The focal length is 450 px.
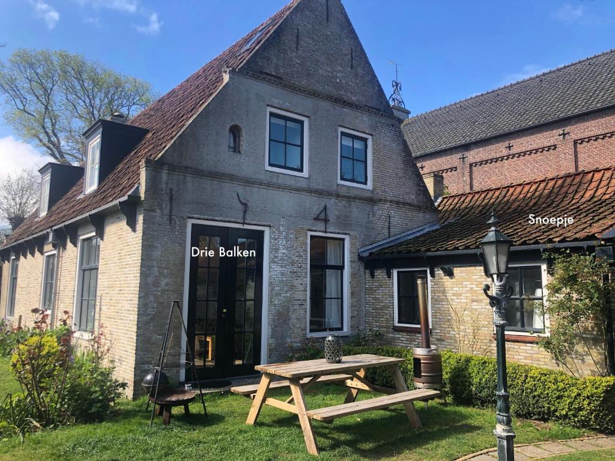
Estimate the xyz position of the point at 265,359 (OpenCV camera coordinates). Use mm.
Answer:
(-904, 2803, 9812)

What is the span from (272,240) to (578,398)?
635cm

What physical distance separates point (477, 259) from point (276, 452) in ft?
19.7

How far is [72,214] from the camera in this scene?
11.5 metres

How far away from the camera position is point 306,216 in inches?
428

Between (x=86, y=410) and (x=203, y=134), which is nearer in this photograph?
(x=86, y=410)

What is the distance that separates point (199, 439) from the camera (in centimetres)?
584

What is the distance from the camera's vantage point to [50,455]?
5.31m

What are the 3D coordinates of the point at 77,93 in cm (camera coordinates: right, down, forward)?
(-1294, -771, 2545)

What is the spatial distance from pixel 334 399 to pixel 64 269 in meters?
8.29

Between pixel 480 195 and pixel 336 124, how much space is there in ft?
16.5

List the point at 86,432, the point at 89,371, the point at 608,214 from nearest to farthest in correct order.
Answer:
the point at 86,432
the point at 89,371
the point at 608,214

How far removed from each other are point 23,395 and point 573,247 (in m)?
9.16

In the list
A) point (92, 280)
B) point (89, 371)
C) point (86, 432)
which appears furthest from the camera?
point (92, 280)

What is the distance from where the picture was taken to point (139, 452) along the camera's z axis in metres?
5.41

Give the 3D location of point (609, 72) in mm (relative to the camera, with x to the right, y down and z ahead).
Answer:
(14754, -7692, 22109)

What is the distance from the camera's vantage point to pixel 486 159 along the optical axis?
25.8 metres

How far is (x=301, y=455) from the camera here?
211 inches

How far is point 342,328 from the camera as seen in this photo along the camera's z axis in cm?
1139

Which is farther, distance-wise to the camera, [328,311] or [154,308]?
[328,311]

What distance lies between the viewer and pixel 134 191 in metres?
8.46

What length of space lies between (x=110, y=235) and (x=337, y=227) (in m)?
5.26
